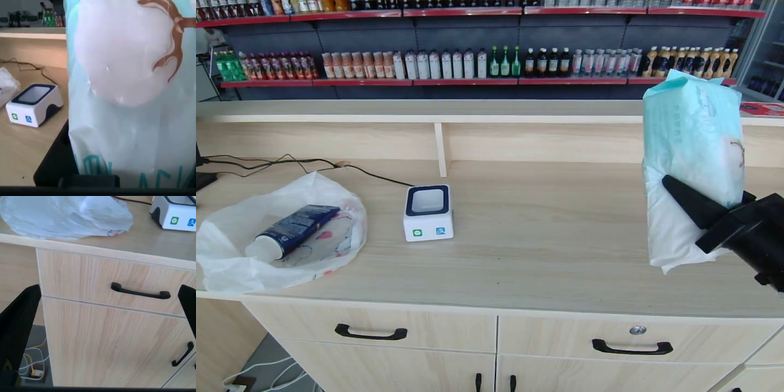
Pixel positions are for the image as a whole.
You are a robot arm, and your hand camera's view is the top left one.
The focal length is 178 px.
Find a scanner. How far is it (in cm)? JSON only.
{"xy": [34, 104], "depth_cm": 40.8}
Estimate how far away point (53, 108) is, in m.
0.468
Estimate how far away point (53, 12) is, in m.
2.433
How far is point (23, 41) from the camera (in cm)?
86.2
